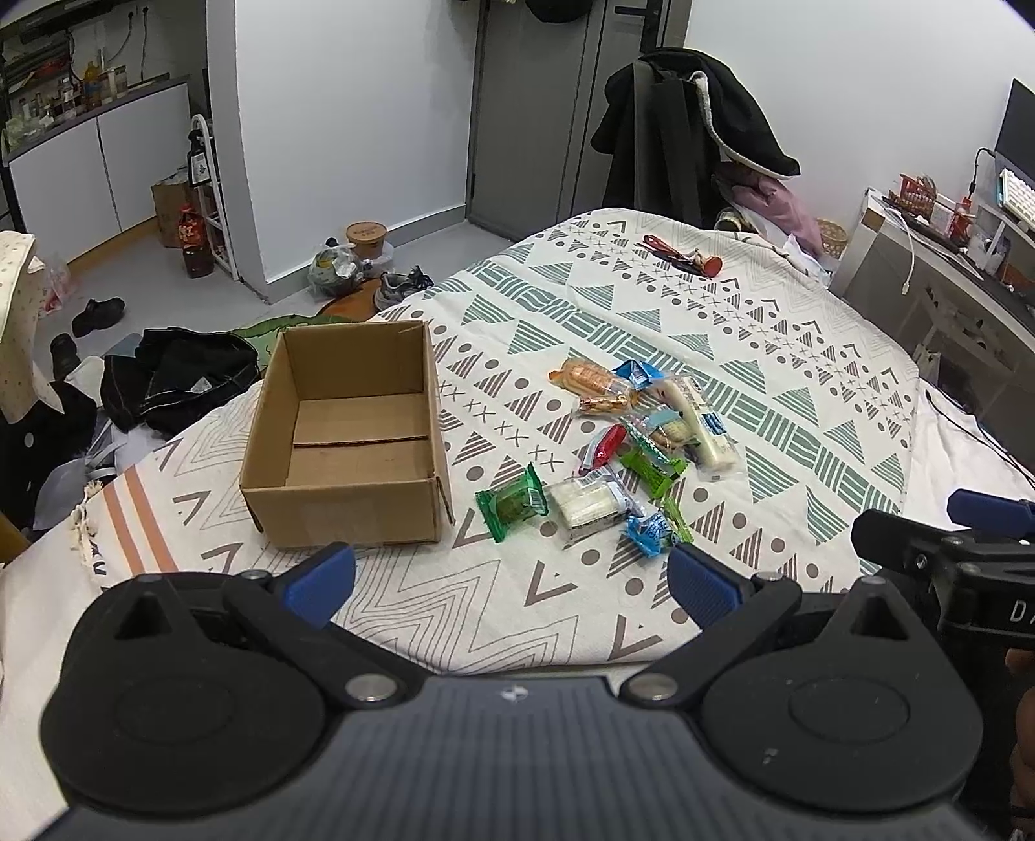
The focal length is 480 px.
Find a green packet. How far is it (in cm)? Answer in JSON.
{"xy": [504, 506], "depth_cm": 41.6}
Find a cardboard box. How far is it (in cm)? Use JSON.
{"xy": [347, 453], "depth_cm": 46.3}
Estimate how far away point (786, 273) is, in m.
0.787
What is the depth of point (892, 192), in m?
0.718
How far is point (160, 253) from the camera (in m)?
1.604
